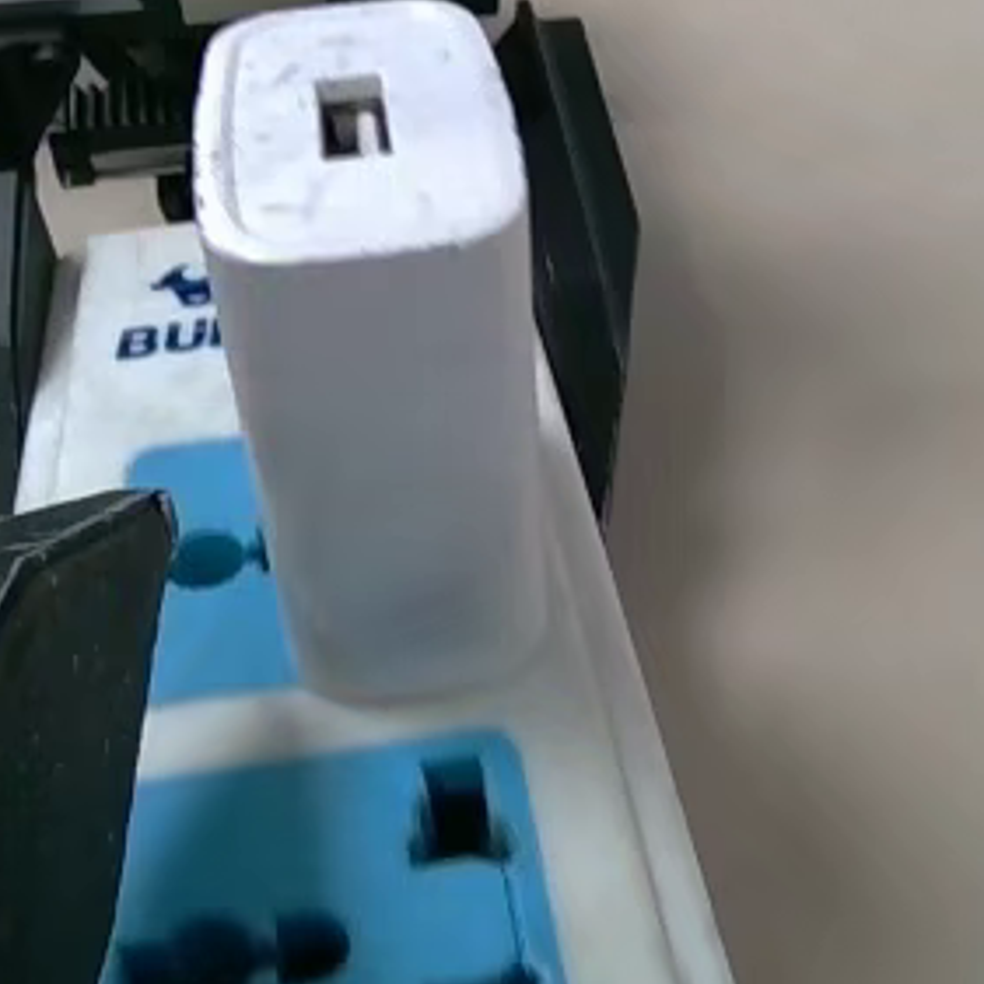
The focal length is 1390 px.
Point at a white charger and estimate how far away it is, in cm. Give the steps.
Location: (355, 124)
Edge pixels: (343, 3), (406, 694)
Apparent size = sqrt((406 - 343)^2 + (694 - 3)^2) = 694 px
Physical size: about 5.8 cm
Depth = focal length * physical size / apparent size = 1390 * 5.8 / 694 = 11.6 cm
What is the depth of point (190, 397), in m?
0.148
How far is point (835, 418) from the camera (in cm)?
18.5
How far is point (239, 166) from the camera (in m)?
0.104
